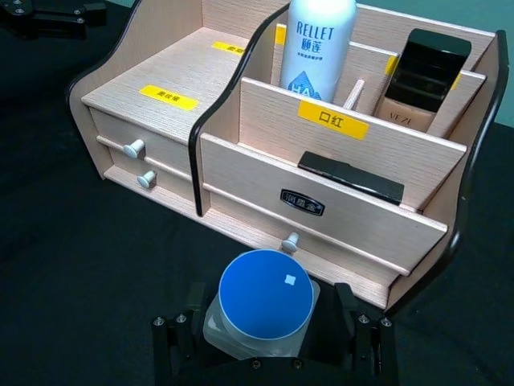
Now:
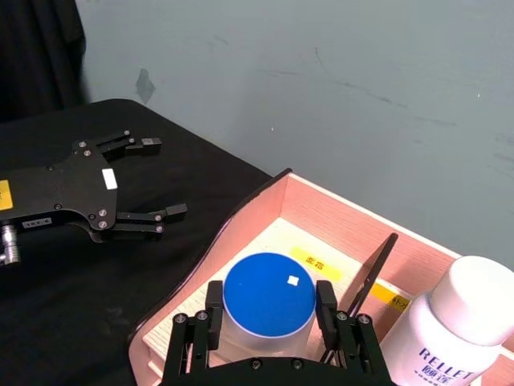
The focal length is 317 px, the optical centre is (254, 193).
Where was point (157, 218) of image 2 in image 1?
[77, 12]
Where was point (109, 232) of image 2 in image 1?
[30, 23]
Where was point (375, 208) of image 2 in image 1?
hidden
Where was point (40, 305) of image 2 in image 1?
out of view
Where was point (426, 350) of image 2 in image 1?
[300, 22]
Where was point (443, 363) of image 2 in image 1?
[311, 26]
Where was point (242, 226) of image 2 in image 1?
[159, 13]
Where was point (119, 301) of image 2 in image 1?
[69, 127]
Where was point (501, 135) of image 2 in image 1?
out of view
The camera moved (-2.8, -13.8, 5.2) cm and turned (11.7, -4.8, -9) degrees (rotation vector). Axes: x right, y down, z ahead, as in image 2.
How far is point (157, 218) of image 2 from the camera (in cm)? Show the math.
Match in image 1: (77, 12)
Lens distortion: small
Without the rotation = (77, 12) rotated by (-11.7, 4.8, 9) degrees = (146, 75)
Shift in y = 75 - 218 = -143 px
Pixels from centre = 75 - 193 = -118 px
Depth = (focal length · move down - pixels from centre · move ahead) / shift = (317 · (-13.8) - (-118) · 5.2) / (-143) = (-4374.6 - (-613.6)) / (-143) = -3761 / (-143) = 26.3 cm
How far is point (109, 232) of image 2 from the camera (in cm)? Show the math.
Match in image 1: (30, 23)
Lens distortion: small
Without the rotation = (30, 23) rotated by (-11.7, 4.8, 9) degrees = (105, 79)
Shift in y = 79 - 232 = -153 px
Pixels from centre = 79 - 193 = -114 px
Depth = (focal length · move down - pixels from centre · move ahead) / shift = (317 · (-13.8) - (-114) · 5.2) / (-153) = (-4374.6 - (-592.8)) / (-153) = -3781.8 / (-153) = 24.7 cm
